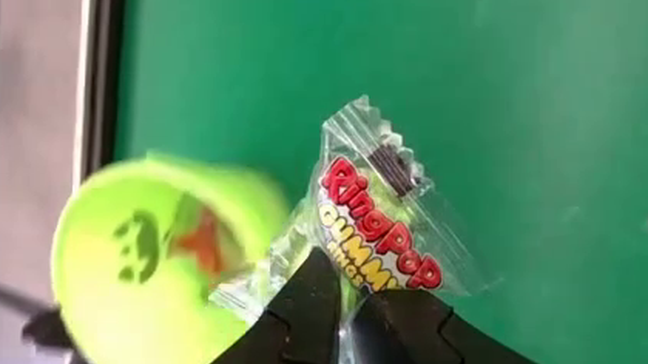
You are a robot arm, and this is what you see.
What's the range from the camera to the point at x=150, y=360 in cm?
33.0 centimetres or so.

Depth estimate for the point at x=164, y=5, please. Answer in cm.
Roughly 38.4 centimetres from the viewpoint.

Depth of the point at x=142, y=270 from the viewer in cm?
37.6 centimetres from the camera.

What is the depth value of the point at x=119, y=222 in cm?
I'd estimate 34.9 centimetres.

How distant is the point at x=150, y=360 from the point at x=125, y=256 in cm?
Estimated: 7.9 centimetres.

